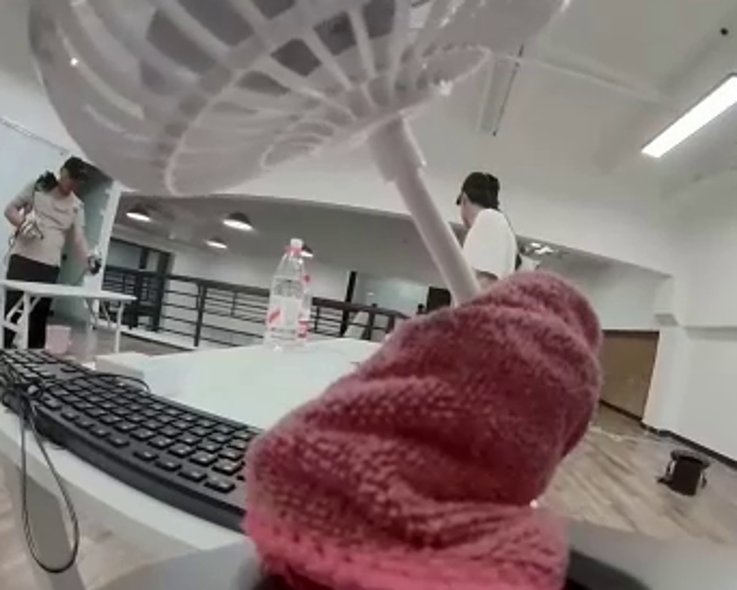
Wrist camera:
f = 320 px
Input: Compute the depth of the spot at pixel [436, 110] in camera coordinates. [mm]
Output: 3543 mm.
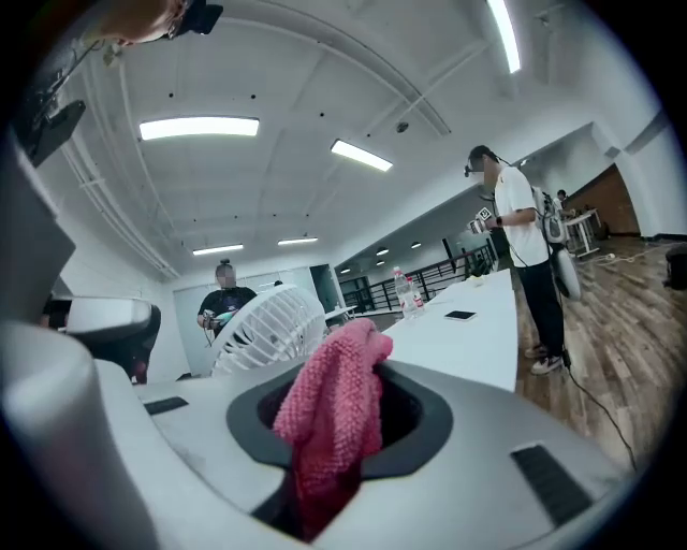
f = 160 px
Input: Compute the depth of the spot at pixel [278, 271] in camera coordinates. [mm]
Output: 4791 mm.
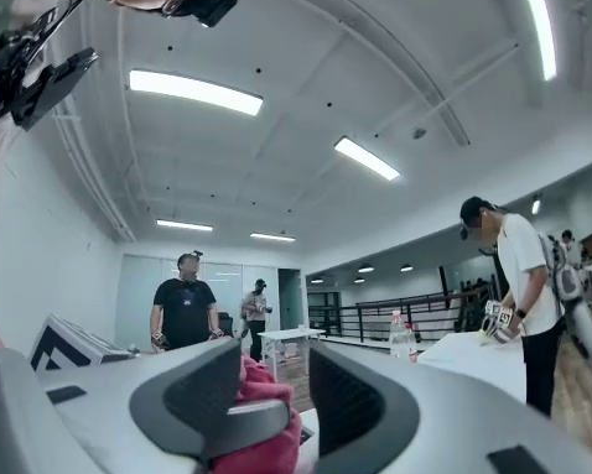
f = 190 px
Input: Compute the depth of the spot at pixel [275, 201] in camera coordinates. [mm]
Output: 4523 mm.
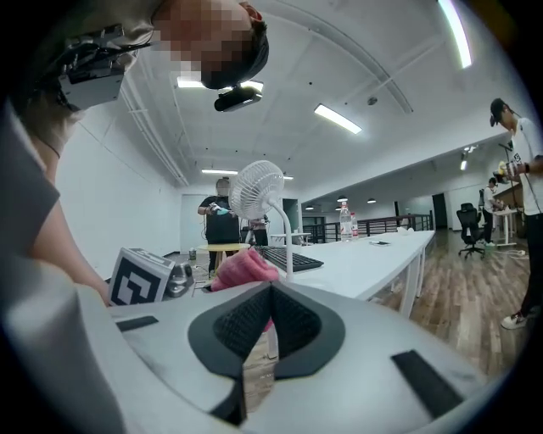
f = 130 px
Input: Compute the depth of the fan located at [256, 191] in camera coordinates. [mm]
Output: 253 mm.
